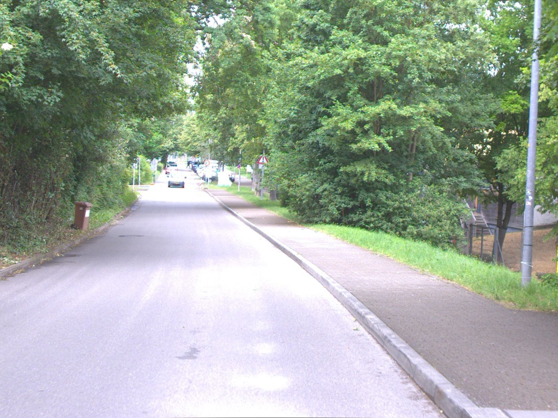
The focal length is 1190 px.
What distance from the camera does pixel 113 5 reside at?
24442 millimetres

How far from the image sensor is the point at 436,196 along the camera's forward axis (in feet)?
148

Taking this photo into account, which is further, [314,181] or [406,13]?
[314,181]

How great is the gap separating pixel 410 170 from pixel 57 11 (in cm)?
2480

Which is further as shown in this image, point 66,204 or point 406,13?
point 406,13

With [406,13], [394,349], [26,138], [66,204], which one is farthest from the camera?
[406,13]

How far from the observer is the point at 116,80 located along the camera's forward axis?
23781 mm

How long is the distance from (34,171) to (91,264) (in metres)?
3.72

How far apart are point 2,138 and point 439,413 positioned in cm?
1653

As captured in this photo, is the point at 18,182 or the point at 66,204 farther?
the point at 66,204

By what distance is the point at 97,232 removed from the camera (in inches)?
1533

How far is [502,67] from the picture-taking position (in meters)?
50.4

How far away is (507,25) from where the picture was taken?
5423 centimetres

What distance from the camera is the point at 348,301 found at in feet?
55.4

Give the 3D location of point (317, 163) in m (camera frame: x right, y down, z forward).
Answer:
(1.49, -1.73, 45.57)

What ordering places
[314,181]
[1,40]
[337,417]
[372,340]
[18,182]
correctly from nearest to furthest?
[337,417] < [372,340] < [1,40] < [18,182] < [314,181]

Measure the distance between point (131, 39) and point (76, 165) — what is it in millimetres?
8789

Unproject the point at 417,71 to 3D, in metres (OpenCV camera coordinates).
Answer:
(4.93, -4.88, 42.54)

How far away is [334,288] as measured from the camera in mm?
19177

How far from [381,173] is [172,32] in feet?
64.1

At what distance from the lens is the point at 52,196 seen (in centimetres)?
3166

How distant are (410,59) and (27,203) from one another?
18231 mm

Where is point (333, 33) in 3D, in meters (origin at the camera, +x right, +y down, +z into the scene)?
(2.02, -6.41, 44.00)
